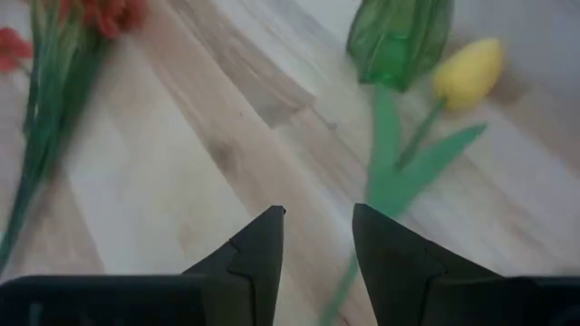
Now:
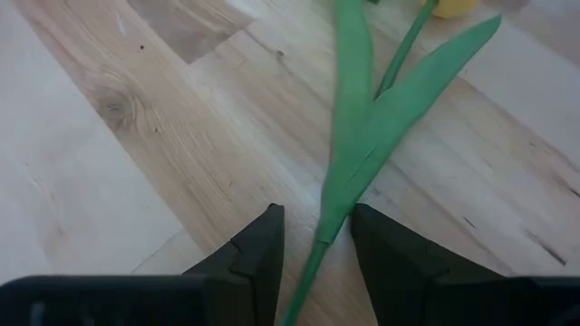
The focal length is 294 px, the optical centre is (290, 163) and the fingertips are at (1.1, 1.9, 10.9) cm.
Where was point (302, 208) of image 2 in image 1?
[343, 233]
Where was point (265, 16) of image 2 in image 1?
[323, 96]
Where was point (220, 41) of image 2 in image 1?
[292, 113]
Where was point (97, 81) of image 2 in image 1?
[210, 135]
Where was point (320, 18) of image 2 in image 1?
[362, 101]
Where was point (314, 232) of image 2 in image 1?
[349, 250]
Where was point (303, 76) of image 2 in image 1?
[348, 143]
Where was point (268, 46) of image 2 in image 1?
[325, 119]
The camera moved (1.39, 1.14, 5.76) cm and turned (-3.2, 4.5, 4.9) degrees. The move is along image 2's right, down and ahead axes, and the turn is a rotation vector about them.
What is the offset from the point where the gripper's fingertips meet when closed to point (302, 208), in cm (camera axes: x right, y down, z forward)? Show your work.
Same point in image 1: (343, 233)
Lens distortion: small
With the camera's turn undone = (343, 233) rotated by (3.2, -4.5, -4.9) degrees = (324, 211)
Parallax in x = 324 - 302 = 22 px
Pixels from centre = 324 - 290 = 34 px
Depth = (focal length · move right - pixels from centre · move ahead) / parallax = (294 · 1.39 - 34 · 5.76) / 22 = (408.66 - 195.84) / 22 = 212.82 / 22 = 9.7 cm
Right of the camera = (x - centre x) · depth / focal length = (302 - 290) · 9.7 / 294 = 0.4 cm
Down from the camera = (y - centre y) · depth / focal length = (208 - 163) · 9.7 / 294 = 1.5 cm
From the fingertips = (right, down, depth) - fingertips = (0.4, 1.5, 9.7) - (1.1, 1.9, 10.9) = (-0.7, -0.4, -1.2) cm
Would closing now pinch that exact spot? yes
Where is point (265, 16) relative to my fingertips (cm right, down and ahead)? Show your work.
Same point in image 1: (323, 96)
Lens distortion: small
With the camera's turn undone = (323, 96) rotated by (3.2, -4.5, -4.9) degrees = (294, 77)
Parallax in y = 77 - 16 = 61 px
Pixels from centre = 77 - 163 = -86 px
Depth = (focal length · move down - pixels from centre · move ahead) / parallax = (294 · 1.14 - (-86) · 5.76) / 61 = (335.16 - (-495.36)) / 61 = 830.52 / 61 = 13.6 cm
Right of the camera = (x - centre x) · depth / focal length = (265 - 290) · 13.6 / 294 = -1.2 cm
Down from the camera = (y - centre y) · depth / focal length = (16 - 163) · 13.6 / 294 = -6.8 cm
From the fingertips = (right, down, depth) - fingertips = (-1.2, -6.8, 13.6) - (1.1, 1.9, 10.9) = (-2.3, -8.7, 2.7) cm
Would closing now pinch that exact spot? no
